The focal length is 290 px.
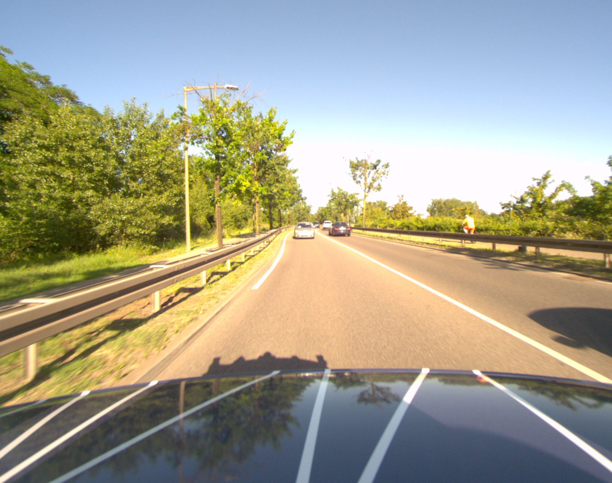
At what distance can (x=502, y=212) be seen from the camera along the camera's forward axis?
16.3 meters

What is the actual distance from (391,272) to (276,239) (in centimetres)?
1598

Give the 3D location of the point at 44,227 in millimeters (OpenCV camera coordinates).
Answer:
(-11340, -655, 13606)

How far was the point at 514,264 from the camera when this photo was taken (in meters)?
8.73

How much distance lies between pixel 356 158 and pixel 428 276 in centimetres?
2671

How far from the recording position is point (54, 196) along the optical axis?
1296 cm

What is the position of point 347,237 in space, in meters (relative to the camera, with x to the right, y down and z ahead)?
(3.82, -0.34, 25.53)

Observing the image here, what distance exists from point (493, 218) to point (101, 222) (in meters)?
21.7

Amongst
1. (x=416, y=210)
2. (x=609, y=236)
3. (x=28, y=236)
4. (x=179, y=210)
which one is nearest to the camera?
(x=609, y=236)

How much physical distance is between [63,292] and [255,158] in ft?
45.7

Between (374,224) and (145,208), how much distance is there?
32576 millimetres

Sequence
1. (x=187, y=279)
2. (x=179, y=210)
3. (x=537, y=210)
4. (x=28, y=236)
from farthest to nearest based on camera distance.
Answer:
(x=179, y=210) → (x=537, y=210) → (x=28, y=236) → (x=187, y=279)

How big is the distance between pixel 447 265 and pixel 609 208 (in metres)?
9.73

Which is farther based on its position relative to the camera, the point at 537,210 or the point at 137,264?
the point at 537,210

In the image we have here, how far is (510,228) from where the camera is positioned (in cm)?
1459

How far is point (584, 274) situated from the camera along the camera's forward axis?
6602 millimetres

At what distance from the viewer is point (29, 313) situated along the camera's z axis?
18.8 ft

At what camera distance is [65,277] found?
894 cm

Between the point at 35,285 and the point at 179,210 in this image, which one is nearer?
the point at 35,285

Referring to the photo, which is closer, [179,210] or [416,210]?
[179,210]

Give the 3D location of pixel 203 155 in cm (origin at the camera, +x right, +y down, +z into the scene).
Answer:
(-285, -243, 831)

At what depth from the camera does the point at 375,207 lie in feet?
198

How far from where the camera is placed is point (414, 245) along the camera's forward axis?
16325 mm
